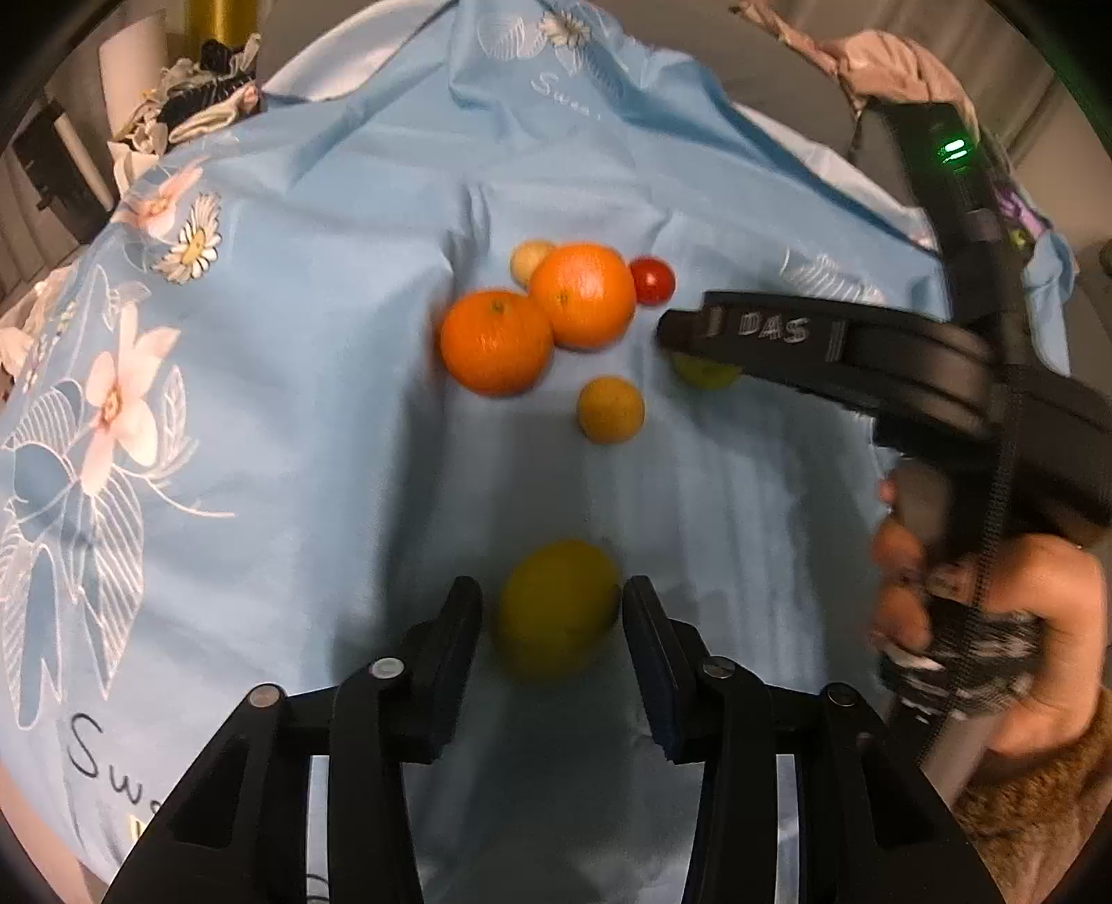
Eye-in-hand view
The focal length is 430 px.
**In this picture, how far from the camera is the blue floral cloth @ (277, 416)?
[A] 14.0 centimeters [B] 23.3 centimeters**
A

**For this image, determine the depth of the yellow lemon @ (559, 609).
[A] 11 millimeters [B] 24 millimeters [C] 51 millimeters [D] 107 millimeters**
D

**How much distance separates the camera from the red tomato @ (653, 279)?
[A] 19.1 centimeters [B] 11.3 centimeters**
A

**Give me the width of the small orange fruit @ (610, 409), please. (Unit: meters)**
0.026 meters

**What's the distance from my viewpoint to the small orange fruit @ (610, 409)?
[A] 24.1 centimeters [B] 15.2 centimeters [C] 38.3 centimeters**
B

